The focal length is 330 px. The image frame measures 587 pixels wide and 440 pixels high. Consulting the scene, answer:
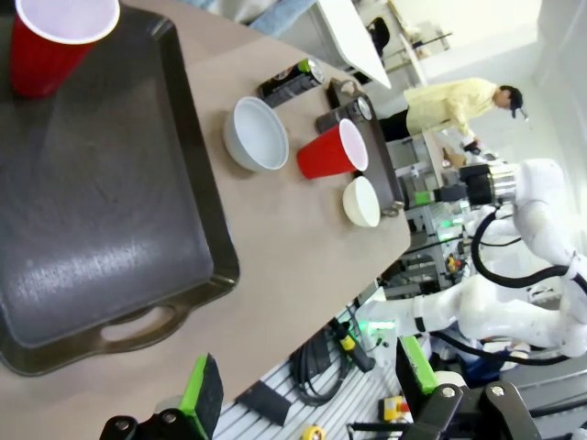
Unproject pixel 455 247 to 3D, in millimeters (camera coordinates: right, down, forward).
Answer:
(1439, 177, 2582)

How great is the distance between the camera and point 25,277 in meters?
0.216

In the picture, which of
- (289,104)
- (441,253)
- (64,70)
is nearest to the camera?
(64,70)

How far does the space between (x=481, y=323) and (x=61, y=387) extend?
2.945ft

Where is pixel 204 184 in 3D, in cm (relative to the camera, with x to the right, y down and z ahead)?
(-10.0, -5.2, 39.5)

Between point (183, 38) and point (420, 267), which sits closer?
point (183, 38)

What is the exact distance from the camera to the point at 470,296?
0.804 metres

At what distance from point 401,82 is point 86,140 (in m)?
4.524

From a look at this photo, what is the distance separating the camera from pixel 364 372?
82.2 centimetres

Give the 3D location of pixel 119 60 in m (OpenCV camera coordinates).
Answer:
(-0.199, -0.200, 0.329)

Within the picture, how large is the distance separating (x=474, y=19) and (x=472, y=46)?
37.7 centimetres

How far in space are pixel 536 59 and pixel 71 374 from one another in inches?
209.14

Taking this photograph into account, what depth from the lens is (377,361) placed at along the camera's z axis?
0.926m

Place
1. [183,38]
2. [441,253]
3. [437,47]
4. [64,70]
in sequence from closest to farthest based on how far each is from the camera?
[64,70], [183,38], [441,253], [437,47]

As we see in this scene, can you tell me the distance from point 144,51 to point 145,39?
2.2cm

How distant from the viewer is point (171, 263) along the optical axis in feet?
1.155

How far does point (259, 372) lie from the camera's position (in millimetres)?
406

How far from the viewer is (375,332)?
87.4 cm

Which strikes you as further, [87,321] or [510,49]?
[510,49]

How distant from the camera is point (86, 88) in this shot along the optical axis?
0.290 m

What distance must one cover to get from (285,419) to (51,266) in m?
0.531

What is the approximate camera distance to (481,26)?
319.5 cm
